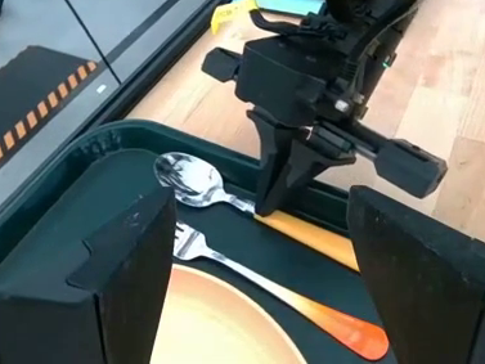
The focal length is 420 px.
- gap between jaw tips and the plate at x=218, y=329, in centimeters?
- 21.1 cm
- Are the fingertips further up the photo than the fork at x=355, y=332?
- Yes
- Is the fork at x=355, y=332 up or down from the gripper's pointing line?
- Down
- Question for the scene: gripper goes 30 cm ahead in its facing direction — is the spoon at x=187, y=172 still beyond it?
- No
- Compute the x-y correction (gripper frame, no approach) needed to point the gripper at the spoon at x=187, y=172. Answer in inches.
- Left: 1.8 in, down: 4.0 in
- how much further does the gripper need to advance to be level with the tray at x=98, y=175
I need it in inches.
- 10.6 in
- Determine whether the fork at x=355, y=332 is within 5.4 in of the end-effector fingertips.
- No
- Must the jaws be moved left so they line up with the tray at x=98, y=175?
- Yes
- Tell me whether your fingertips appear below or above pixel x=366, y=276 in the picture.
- Above
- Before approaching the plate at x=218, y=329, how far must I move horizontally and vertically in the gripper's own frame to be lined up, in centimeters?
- Left: 1.6 cm, down: 16.8 cm
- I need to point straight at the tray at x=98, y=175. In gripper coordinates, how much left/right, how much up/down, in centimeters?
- Left: 13.4 cm, down: 11.8 cm
